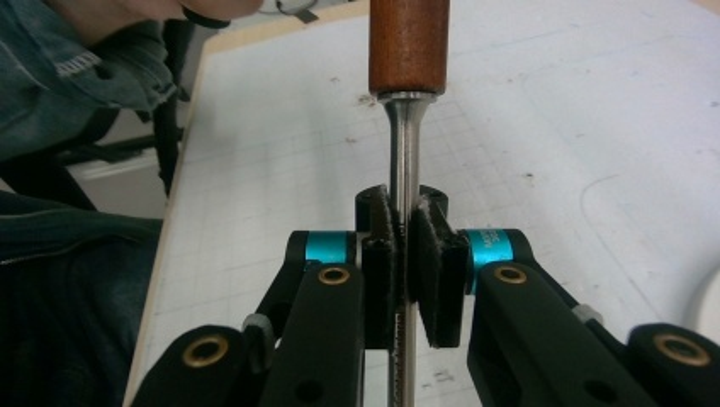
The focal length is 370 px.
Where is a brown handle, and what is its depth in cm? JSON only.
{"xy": [408, 21], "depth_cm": 9.2}
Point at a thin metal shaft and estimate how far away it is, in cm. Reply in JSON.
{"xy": [406, 104], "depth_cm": 9.6}
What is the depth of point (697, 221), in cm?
21.1
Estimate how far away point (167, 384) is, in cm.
4.8
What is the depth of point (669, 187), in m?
0.228
